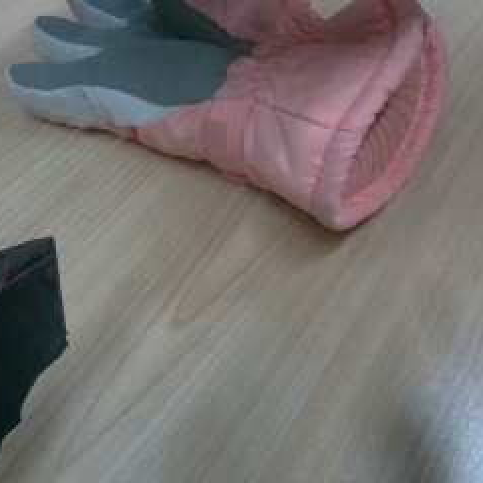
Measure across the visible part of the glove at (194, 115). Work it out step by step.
Actual size ≈ 17.4 cm
Edges: (41, 115), (435, 115)
Size in the image = 435 − 41 = 394 px
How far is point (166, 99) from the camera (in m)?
0.175
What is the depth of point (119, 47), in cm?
20.5
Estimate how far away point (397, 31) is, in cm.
14.4
